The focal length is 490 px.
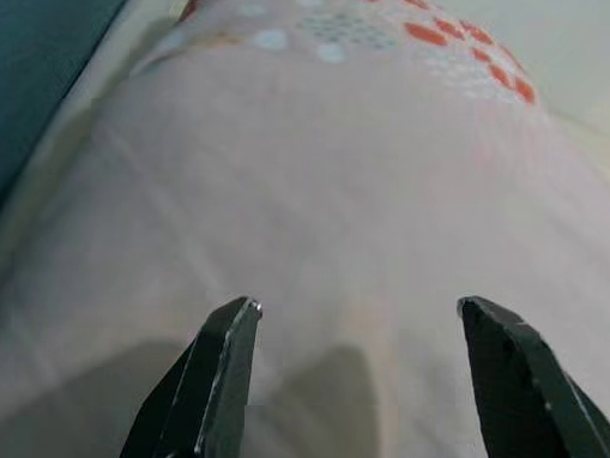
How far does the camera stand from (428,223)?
167mm

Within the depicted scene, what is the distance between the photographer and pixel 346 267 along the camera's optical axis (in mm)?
147

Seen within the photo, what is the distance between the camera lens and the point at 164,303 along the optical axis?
132 mm

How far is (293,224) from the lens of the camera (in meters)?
0.153

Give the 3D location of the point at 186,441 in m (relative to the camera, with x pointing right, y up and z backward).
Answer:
(-0.017, -0.030, -0.069)

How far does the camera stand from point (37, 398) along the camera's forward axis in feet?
0.374

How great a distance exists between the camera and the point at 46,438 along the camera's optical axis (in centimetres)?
11.0

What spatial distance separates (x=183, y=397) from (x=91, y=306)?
0.063 meters

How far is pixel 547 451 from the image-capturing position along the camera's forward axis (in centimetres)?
7.2

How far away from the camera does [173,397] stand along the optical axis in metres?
0.077

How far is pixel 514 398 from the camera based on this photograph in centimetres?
8.3

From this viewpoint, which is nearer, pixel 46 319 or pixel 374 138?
pixel 46 319

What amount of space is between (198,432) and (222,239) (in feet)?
0.266

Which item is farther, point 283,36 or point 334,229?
point 283,36

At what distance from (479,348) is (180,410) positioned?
0.063 metres

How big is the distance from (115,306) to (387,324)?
0.074 m

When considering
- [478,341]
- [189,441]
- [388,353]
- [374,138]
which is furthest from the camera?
[374,138]

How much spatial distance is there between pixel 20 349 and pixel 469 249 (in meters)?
0.135

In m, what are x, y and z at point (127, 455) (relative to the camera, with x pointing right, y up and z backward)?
(-0.025, -0.032, -0.070)

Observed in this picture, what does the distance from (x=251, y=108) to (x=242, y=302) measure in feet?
0.349

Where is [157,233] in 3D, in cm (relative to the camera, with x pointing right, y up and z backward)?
(-4.3, -0.1, -14.5)

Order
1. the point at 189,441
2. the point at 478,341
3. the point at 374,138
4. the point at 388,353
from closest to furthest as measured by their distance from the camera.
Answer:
the point at 189,441
the point at 478,341
the point at 388,353
the point at 374,138

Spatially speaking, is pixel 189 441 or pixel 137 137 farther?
pixel 137 137
